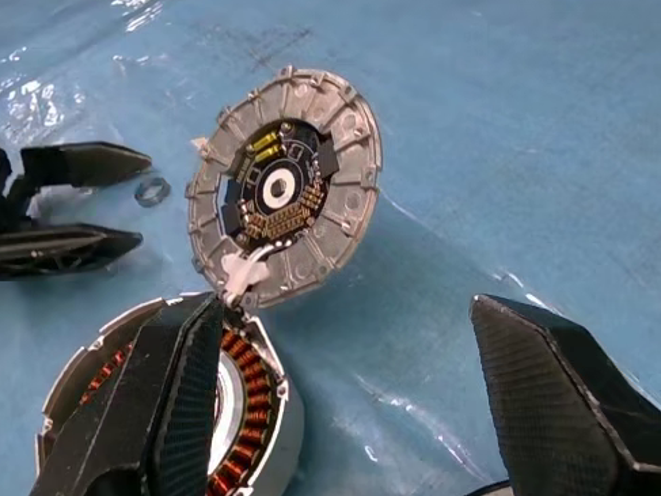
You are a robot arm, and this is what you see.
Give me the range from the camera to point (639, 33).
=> Around 33.8 centimeters.
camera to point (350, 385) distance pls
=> Around 22.0 centimeters.
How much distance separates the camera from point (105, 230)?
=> Around 26.6 centimeters.
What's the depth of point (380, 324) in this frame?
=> Around 23.7 centimeters.
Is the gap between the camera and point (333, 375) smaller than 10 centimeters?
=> No.
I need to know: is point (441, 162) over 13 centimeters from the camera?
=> Yes.
